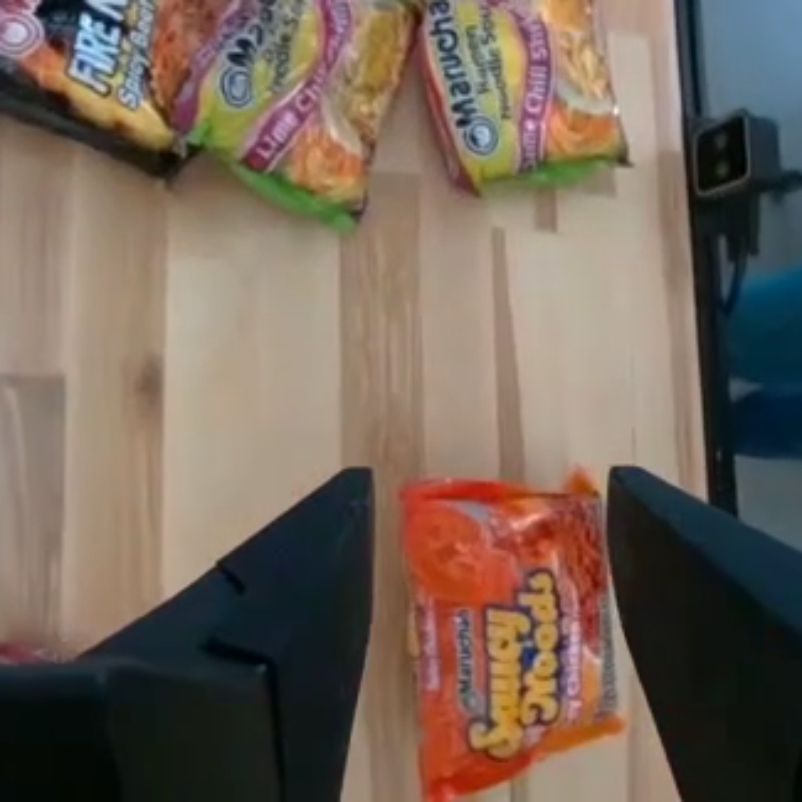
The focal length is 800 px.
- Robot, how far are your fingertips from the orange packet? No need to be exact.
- 30 cm
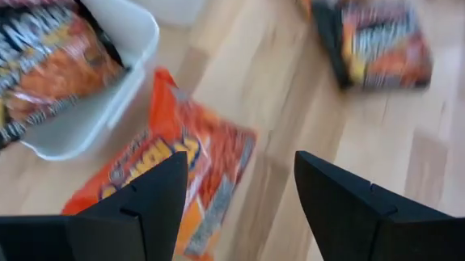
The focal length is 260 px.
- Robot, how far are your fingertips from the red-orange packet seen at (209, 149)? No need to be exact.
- 12 cm
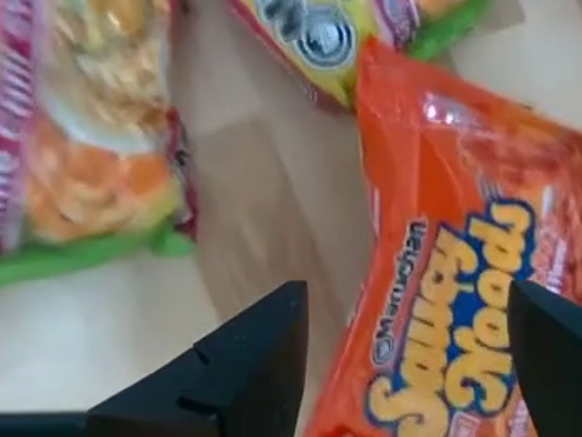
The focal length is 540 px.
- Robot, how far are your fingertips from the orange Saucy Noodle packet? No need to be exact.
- 9 cm
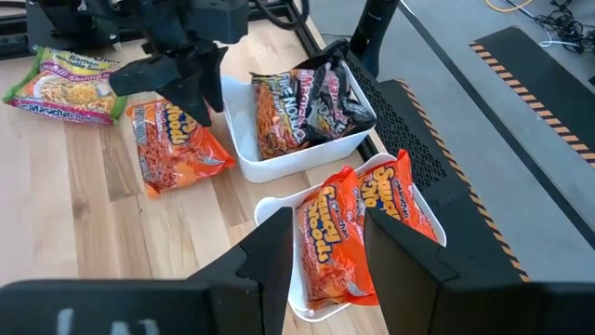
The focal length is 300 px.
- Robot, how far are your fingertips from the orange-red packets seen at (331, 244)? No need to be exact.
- 23 cm
